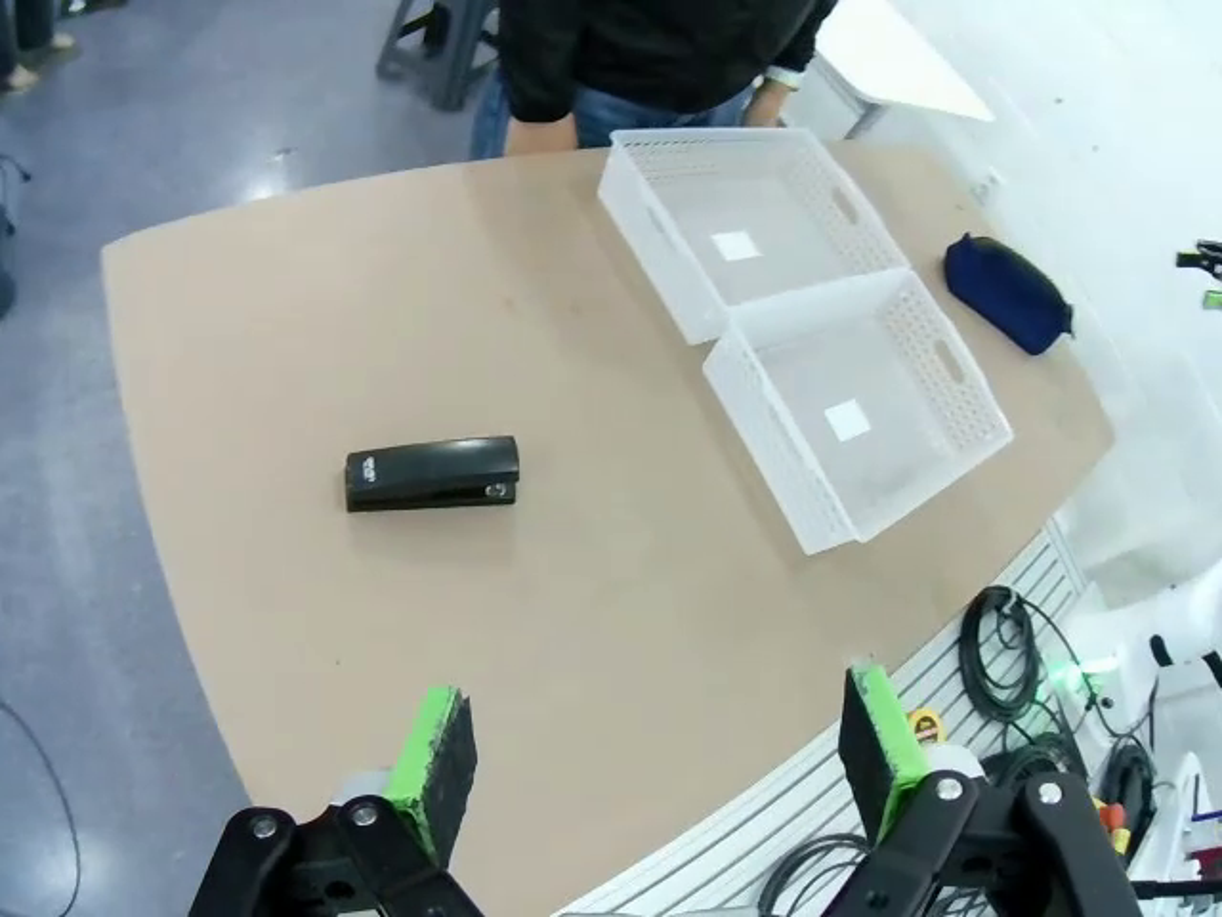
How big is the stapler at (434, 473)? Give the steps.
Physical span ~ 11.4 cm
Edges: (344, 478), (517, 469)
Span in pixels = sqrt((517 - 344)**2 + (478 - 469)**2) = 173 px
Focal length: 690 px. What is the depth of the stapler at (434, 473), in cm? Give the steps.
Distance from the camera = focal length * physical span / span in pixels = 690 * 11.4 / 173 = 45.5 cm
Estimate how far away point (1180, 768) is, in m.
0.819
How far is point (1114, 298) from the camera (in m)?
1.520
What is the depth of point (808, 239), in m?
0.742
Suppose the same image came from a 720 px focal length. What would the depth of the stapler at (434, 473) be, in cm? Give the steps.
Distance from the camera = focal length * physical span / span in pixels = 720 * 11.4 / 173 = 47.4 cm
